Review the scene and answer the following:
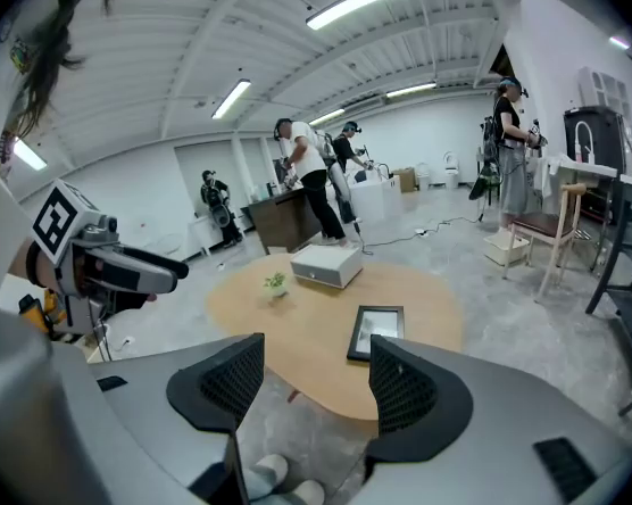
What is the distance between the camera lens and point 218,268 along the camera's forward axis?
2361 millimetres

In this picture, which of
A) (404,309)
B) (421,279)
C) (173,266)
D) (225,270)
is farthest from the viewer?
(225,270)

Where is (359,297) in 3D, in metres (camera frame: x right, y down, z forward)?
(0.127, 0.129, 0.479)

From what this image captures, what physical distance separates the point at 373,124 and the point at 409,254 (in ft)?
16.048

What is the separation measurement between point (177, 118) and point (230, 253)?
2.983m

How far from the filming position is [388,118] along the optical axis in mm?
4047

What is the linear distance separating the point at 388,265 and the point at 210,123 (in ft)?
15.984

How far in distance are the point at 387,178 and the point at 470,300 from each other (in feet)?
8.089

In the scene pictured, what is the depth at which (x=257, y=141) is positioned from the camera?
14.635 feet

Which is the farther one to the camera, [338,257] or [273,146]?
[273,146]

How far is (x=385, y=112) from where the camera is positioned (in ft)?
13.031

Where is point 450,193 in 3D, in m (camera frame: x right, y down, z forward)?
(3.099, -1.351, 3.271)

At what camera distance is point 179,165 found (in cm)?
299.2

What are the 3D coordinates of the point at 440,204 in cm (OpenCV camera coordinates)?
(226.3, -88.1, 268.5)

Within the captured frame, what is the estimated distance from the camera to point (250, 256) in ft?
8.223

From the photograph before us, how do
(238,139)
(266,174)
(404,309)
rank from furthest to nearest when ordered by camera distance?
(266,174), (238,139), (404,309)

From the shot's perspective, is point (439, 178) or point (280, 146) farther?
point (280, 146)

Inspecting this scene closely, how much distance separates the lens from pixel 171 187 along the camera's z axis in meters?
2.871

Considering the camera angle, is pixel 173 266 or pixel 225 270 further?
pixel 225 270

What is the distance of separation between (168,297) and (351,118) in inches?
241.38

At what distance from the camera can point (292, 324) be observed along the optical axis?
446mm

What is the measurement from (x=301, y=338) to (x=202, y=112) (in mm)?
4383

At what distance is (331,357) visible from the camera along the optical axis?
1.074 ft
